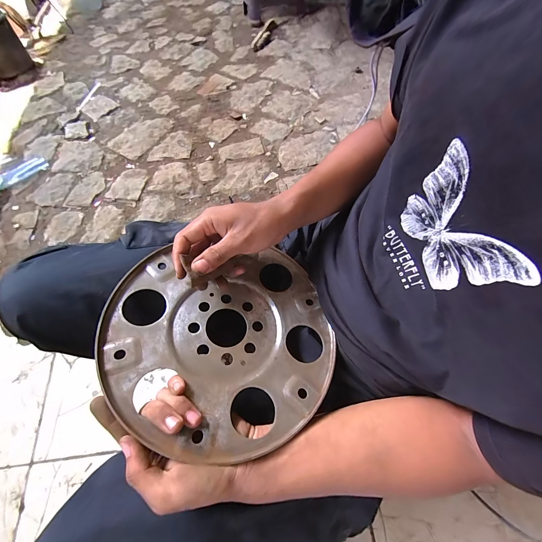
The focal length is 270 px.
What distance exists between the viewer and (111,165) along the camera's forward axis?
110.7cm

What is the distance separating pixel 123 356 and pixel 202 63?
64.57 inches

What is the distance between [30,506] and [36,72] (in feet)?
6.152

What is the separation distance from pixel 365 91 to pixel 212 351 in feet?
4.343

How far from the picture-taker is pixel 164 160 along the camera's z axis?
1.110m

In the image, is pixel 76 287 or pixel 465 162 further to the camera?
pixel 76 287

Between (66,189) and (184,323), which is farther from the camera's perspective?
(66,189)

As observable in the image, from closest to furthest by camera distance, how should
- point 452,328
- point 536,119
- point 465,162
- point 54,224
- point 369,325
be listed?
point 536,119, point 465,162, point 452,328, point 369,325, point 54,224

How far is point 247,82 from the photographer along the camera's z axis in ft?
4.248

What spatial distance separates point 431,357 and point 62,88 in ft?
6.315

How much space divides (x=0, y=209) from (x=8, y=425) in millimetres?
787

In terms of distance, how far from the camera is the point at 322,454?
262 mm

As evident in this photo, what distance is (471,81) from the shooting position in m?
0.185

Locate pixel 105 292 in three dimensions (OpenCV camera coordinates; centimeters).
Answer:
(-19.7, 2.6, 31.8)

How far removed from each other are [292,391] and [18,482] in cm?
84.2

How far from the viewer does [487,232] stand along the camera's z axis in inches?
7.69

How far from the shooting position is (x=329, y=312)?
34.1 cm

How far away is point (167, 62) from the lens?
1.425m

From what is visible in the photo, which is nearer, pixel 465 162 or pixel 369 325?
pixel 465 162

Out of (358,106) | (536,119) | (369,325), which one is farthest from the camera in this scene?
(358,106)

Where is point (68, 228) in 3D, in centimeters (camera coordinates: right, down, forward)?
(-74.5, -15.6, 98.4)

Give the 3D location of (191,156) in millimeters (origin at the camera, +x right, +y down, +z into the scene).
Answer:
(-337, -482, 1125)

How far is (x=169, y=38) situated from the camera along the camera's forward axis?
151.4cm
